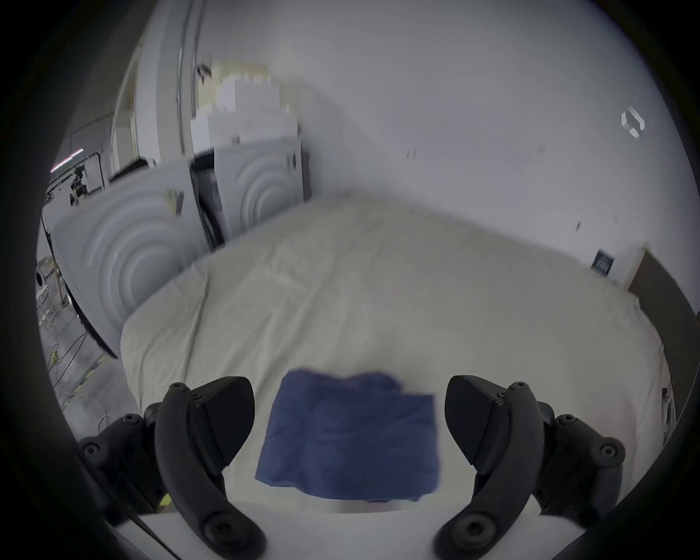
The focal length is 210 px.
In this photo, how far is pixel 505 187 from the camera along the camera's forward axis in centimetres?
74.4

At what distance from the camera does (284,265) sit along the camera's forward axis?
0.532 m

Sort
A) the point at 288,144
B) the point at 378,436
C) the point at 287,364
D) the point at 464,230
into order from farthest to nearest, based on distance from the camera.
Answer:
the point at 288,144, the point at 464,230, the point at 287,364, the point at 378,436

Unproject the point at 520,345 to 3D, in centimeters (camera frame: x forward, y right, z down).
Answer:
(32.6, 36.1, 13.7)

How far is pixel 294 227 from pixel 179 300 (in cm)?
46.5

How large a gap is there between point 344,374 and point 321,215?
674 mm

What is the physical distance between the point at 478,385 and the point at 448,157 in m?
1.061

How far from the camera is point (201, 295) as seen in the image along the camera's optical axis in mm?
434

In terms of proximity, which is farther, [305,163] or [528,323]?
[305,163]

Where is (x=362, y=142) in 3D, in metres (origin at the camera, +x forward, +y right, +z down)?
(0.954, 0.063, -0.749)

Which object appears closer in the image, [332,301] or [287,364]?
[287,364]

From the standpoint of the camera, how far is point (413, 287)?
0.473 metres

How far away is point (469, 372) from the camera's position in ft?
0.973

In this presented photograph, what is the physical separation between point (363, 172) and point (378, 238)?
60.6 cm

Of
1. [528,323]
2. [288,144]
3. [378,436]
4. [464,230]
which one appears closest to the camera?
[378,436]

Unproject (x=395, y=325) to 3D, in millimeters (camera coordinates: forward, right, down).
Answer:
(383, 86, 85)

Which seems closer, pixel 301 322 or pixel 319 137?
pixel 301 322

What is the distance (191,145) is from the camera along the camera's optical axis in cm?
60.1

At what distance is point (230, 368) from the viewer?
0.294 m

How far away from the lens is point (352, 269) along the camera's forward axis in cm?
52.1

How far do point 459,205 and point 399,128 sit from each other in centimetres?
49.5

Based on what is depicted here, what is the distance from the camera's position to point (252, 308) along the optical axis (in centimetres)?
40.9

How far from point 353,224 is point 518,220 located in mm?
835
